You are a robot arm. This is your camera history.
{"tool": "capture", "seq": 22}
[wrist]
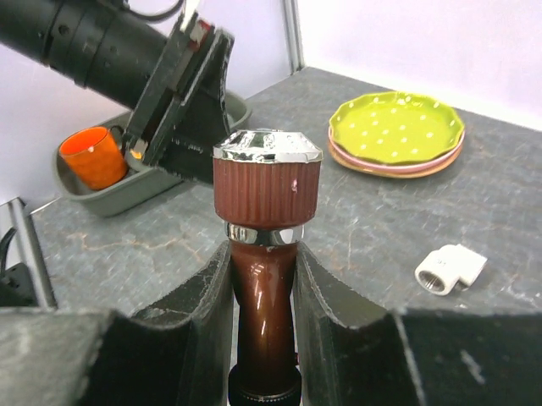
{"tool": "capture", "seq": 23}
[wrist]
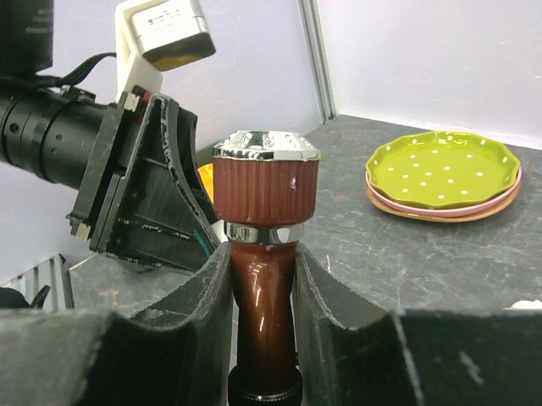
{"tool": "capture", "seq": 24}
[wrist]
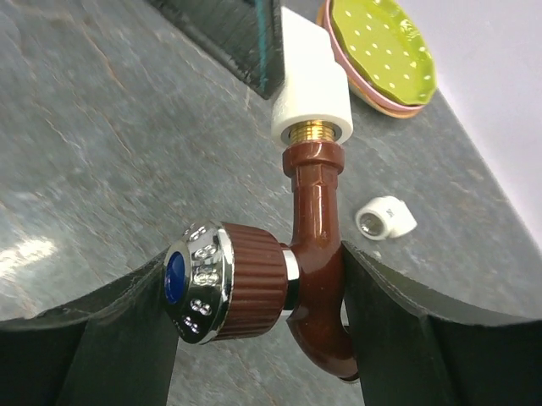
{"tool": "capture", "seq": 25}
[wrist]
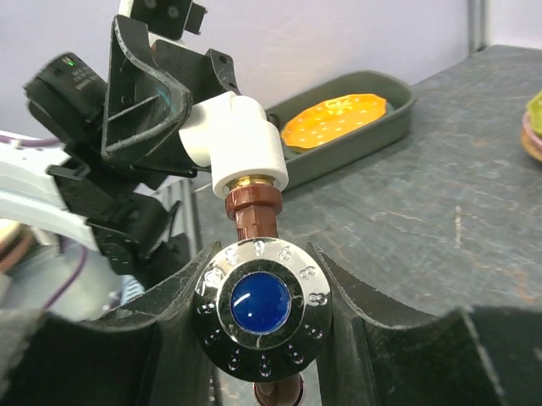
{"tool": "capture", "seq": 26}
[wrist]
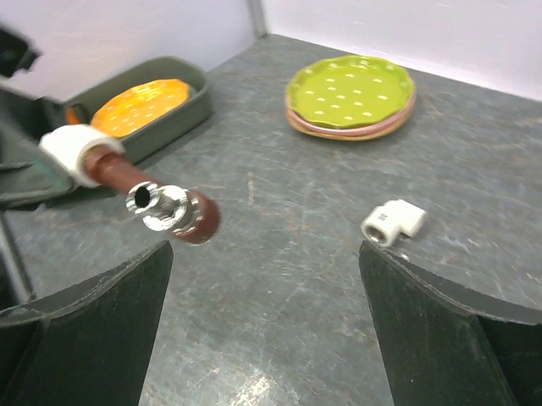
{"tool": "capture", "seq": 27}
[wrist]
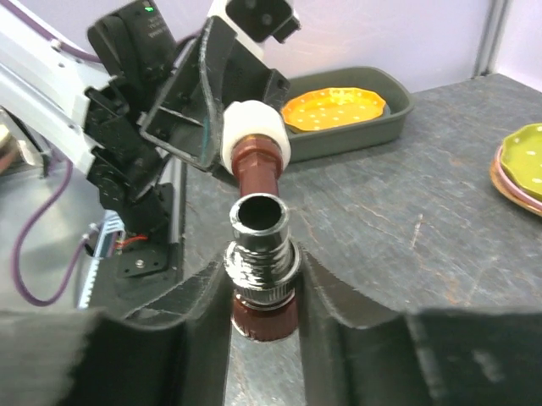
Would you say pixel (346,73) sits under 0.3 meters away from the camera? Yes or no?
no

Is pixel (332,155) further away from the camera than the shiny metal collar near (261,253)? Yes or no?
yes

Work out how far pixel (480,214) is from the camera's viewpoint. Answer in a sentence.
I'd say 0.431 meters.

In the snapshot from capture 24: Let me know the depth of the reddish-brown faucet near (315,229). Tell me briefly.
Roughly 0.132 meters from the viewpoint.

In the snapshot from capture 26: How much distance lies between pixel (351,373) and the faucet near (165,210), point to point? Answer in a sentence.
It's about 0.240 meters.

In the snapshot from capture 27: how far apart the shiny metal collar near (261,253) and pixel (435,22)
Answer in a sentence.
It's about 0.813 meters.

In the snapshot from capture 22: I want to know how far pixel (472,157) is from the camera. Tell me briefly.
0.493 meters from the camera.

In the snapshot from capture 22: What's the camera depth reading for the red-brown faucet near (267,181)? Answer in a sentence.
I'd say 0.100 meters.

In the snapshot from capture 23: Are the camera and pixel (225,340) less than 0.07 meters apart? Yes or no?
no

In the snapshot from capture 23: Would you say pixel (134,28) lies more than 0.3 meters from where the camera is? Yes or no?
no

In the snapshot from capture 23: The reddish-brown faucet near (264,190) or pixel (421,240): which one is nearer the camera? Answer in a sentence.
The reddish-brown faucet near (264,190) is closer to the camera.

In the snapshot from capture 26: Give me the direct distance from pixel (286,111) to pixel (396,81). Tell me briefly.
Looks like 0.187 meters.

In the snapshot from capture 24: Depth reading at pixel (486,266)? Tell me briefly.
Close to 0.458 meters.

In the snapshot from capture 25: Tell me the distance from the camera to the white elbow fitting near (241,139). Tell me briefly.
Approximately 0.156 meters.

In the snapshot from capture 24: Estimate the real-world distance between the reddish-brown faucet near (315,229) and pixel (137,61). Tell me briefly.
About 0.257 meters, straight-line.

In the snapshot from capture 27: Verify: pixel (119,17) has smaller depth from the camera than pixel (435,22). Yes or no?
yes

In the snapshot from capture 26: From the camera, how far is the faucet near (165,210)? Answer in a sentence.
Its depth is about 0.168 meters.

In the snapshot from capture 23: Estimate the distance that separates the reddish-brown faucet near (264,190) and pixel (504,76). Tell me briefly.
Roughly 0.600 meters.

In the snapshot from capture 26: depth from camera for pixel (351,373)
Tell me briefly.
Somewhere near 0.302 meters.

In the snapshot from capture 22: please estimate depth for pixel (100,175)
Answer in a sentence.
The camera is 0.581 meters from pixel (100,175).

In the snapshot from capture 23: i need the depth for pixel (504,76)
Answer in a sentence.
Pixel (504,76) sits about 0.524 meters away.

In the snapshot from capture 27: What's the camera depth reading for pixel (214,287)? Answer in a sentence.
Pixel (214,287) sits about 0.094 meters away.

